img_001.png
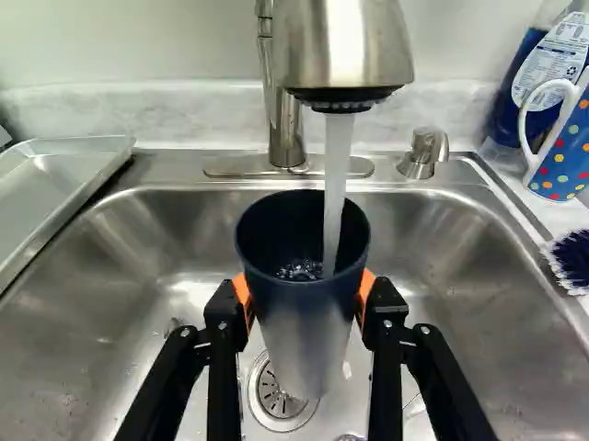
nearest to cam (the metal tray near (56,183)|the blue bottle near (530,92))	The blue bottle
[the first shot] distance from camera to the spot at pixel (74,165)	360 mm
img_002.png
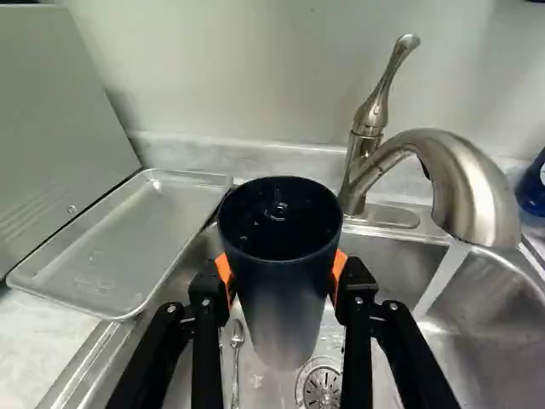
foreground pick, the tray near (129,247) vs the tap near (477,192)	The tap
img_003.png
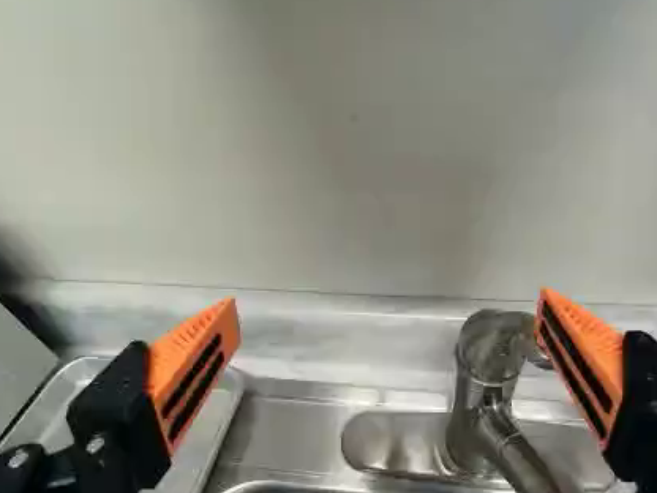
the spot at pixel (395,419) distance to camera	402 mm
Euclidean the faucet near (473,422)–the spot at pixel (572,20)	288 mm
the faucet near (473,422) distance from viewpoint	287 mm
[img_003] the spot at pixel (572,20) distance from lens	200 mm
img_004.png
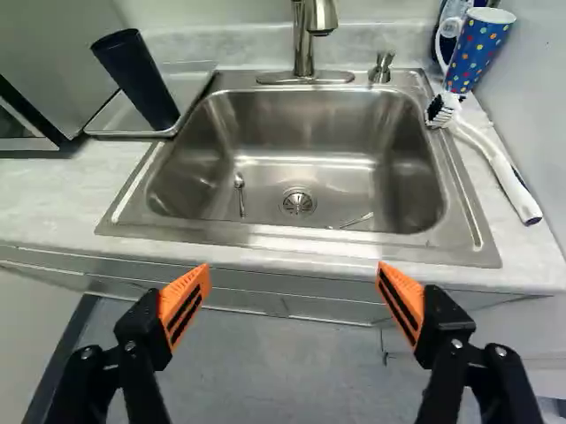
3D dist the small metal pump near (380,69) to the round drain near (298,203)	395 mm
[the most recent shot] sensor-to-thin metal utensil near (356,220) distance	576 mm
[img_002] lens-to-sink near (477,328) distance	356 mm
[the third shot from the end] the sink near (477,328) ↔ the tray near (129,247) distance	632 mm
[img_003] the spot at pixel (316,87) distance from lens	269 mm
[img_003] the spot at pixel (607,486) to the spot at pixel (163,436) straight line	388 mm
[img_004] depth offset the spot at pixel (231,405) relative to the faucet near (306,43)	415 mm
